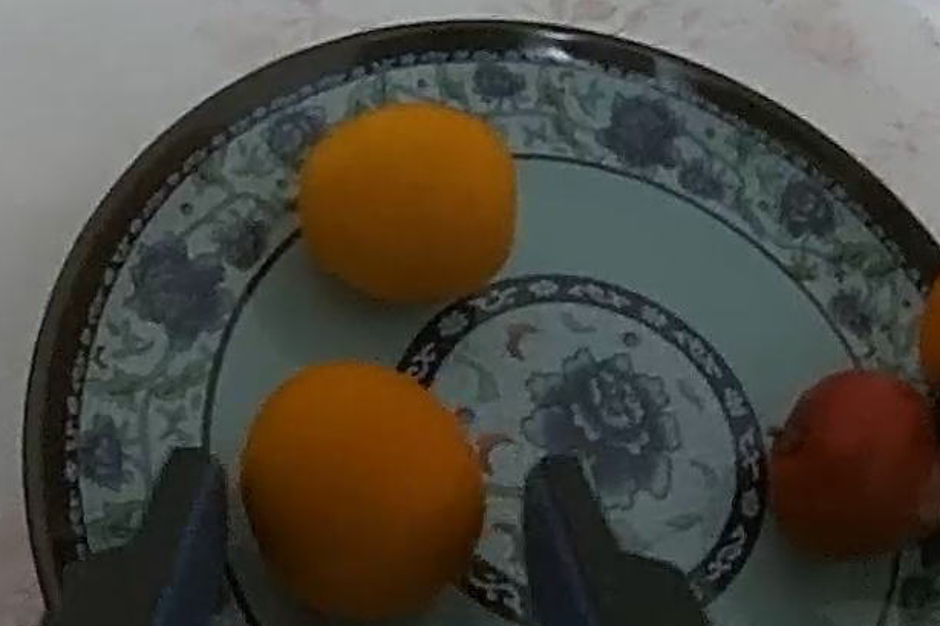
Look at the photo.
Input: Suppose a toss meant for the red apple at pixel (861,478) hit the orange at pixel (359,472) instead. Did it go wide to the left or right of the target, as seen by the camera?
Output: left
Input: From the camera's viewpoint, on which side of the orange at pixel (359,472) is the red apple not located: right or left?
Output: left
